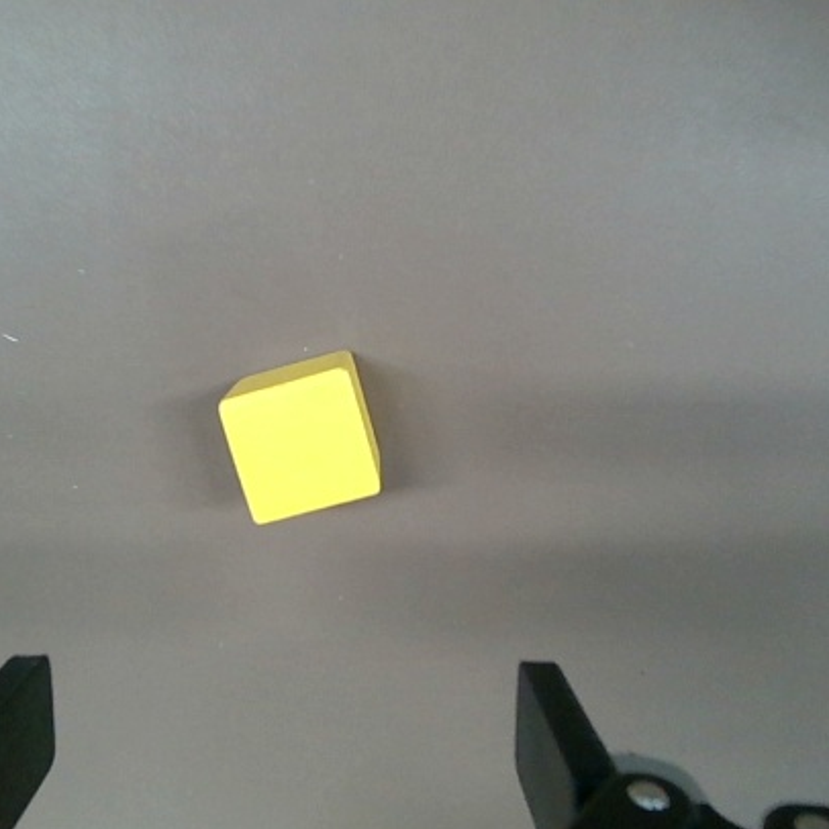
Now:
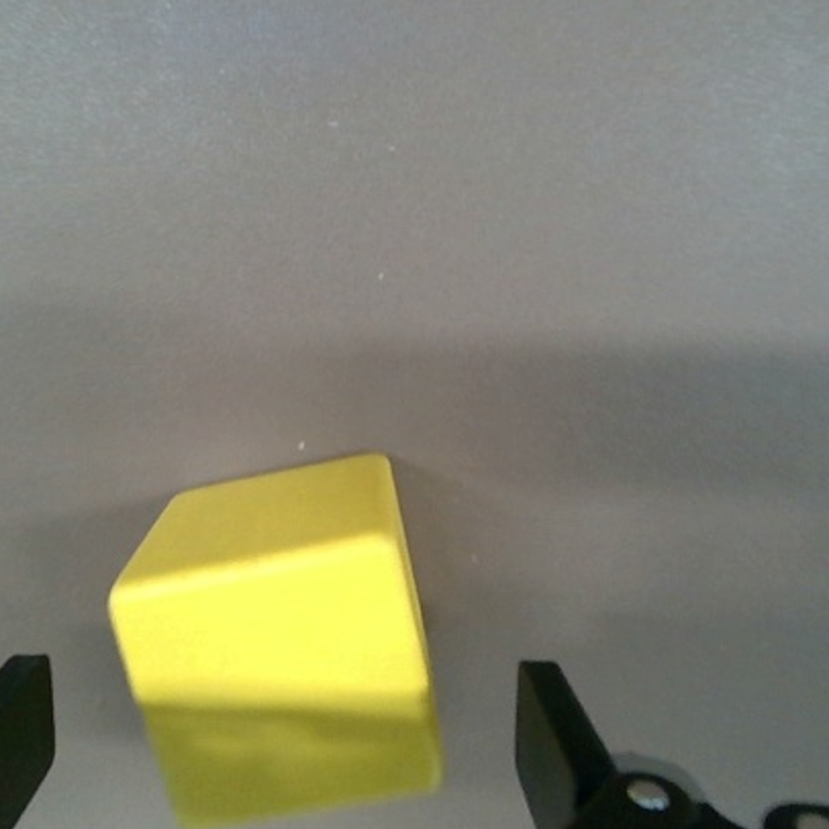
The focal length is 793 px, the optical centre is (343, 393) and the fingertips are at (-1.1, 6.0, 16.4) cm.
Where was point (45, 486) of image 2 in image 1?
[171, 380]
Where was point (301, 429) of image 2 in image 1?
[305, 339]
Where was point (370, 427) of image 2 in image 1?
[341, 336]
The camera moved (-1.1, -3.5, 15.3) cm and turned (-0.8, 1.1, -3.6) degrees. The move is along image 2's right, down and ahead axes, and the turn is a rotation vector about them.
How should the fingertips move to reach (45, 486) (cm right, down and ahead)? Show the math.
Same point in image 1: (171, 380)
Lens distortion: small
Corrected for the turn = (171, 380) rotated by (0.8, -1.1, 3.6) degrees = (156, 358)
Parallax in y = 358 - 486 = -128 px
Pixels from centre = 358 - 393 = -35 px
Depth = (focal length * move down - pixels from centre * move ahead) / parallax = (793 * (-3.5) - (-35) * 15.3) / (-128) = (-2775.5 - (-535.5)) / (-128) = -2240 / (-128) = 17.5 cm
Right of the camera = (x - centre x) * depth / focal length = (45 - 343) * 17.5 / 793 = -6.6 cm
Down from the camera = (y - centre y) * depth / focal length = (486 - 393) * 17.5 / 793 = 2.1 cm
From the fingertips = (right, down, depth) - fingertips = (-6.6, 2.1, 17.5) - (-1.1, 6.0, 16.4) = (-5.5, -3.9, 1.1) cm
Is that point where the fingertips would close? no
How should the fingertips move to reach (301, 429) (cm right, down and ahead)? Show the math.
Same point in image 1: (305, 339)
Lens distortion: small
Corrected for the turn = (305, 339) rotated by (0.8, -1.1, 3.6) degrees = (294, 325)
Parallax in y = 325 - 429 = -104 px
Pixels from centre = 325 - 393 = -68 px
Depth = (focal length * move down - pixels from centre * move ahead) / parallax = (793 * (-3.5) - (-68) * 15.3) / (-104) = (-2775.5 - (-1040.4)) / (-104) = -1735.1 / (-104) = 16.7 cm
Right of the camera = (x - centre x) * depth / focal length = (301 - 343) * 16.7 / 793 = -0.9 cm
Down from the camera = (y - centre y) * depth / focal length = (429 - 393) * 16.7 / 793 = 0.8 cm
From the fingertips = (right, down, depth) - fingertips = (-0.9, 0.8, 16.7) - (-1.1, 6.0, 16.4) = (0.2, -5.2, 0.3) cm
Is that point where the fingertips would close? no
